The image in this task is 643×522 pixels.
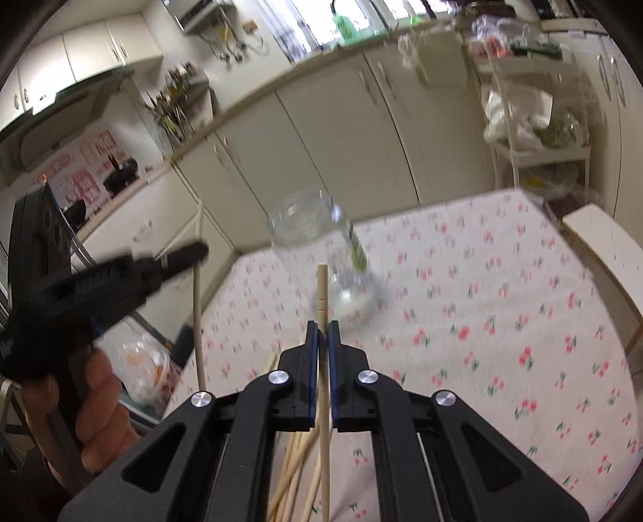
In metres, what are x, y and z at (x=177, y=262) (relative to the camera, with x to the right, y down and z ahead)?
(-0.099, -0.005, 0.146)

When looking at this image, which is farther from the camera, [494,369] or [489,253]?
[489,253]

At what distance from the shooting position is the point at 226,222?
1379mm

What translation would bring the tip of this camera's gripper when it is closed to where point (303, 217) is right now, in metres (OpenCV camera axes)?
(-0.019, -0.084, 0.093)

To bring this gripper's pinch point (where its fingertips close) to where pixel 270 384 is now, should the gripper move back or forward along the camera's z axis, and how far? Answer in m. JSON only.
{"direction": "back", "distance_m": 0.058}

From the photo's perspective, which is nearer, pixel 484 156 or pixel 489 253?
pixel 489 253

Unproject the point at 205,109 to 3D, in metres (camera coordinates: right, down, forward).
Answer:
(-0.816, -1.098, 1.298)

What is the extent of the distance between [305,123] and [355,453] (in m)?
1.020

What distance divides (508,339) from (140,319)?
3.265ft

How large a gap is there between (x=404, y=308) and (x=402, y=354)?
0.052 m

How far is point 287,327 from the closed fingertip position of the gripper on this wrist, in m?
0.173

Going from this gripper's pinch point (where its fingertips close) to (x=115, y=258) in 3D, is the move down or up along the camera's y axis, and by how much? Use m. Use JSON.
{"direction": "up", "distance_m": 0.042}

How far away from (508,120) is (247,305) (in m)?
0.788

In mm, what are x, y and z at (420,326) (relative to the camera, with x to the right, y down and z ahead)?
(92, 54, 217)

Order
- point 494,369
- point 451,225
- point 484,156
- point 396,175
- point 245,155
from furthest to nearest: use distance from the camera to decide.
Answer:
1. point 245,155
2. point 396,175
3. point 484,156
4. point 451,225
5. point 494,369

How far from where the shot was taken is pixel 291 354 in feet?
0.299

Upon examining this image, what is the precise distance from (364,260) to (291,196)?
97.0cm

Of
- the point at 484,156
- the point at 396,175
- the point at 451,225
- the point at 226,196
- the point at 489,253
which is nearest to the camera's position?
the point at 489,253

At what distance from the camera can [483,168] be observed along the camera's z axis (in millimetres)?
769

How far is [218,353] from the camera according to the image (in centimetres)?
30.6

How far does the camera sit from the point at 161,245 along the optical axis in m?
1.066

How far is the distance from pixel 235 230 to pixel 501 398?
148.3 centimetres

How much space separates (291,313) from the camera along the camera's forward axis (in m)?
0.307

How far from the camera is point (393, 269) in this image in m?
0.287

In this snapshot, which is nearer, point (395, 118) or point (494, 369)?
point (494, 369)

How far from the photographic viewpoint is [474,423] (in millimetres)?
50

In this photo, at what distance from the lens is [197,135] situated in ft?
3.227
